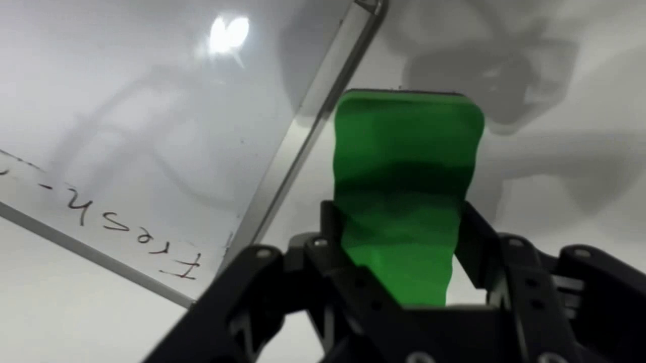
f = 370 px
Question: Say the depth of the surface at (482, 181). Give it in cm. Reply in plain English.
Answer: The z-distance from the camera to the surface at (482, 181) is 21.5 centimeters.

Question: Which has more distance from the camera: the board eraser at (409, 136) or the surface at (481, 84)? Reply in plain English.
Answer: Depth comparison of the surface at (481, 84) and the board eraser at (409, 136): the farther is the surface at (481, 84).

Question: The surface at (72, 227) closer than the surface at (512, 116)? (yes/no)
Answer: No

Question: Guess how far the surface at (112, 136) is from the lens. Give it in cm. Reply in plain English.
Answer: Along the camera's viewing axis, the surface at (112, 136) is 24.2 centimeters out.

